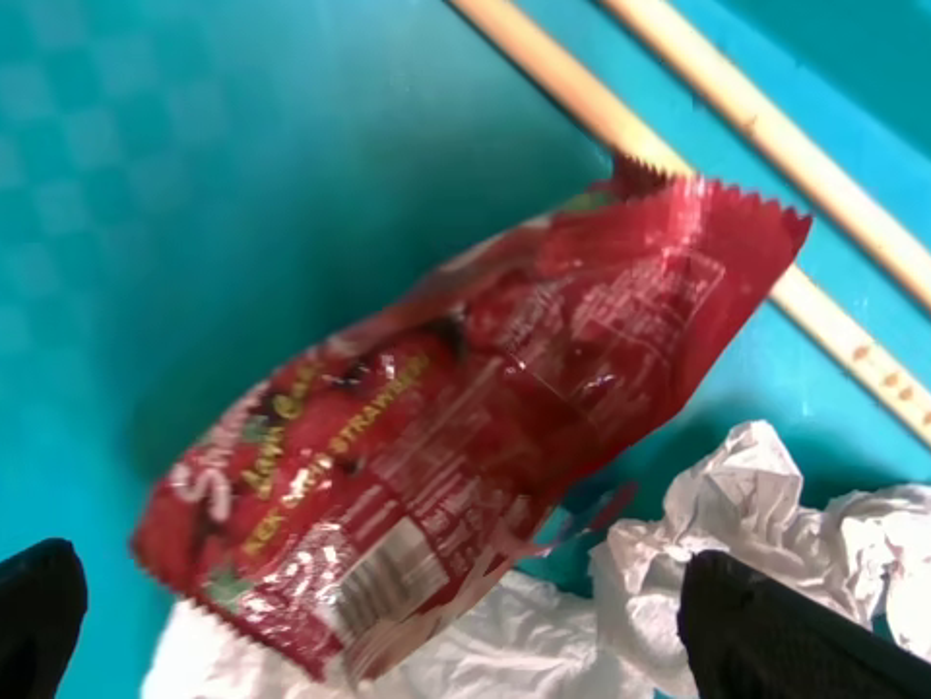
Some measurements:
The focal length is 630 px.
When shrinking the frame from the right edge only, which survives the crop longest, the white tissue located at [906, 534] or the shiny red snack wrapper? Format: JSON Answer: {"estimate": "the shiny red snack wrapper"}
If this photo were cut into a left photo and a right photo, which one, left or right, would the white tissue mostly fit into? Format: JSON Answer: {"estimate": "right"}
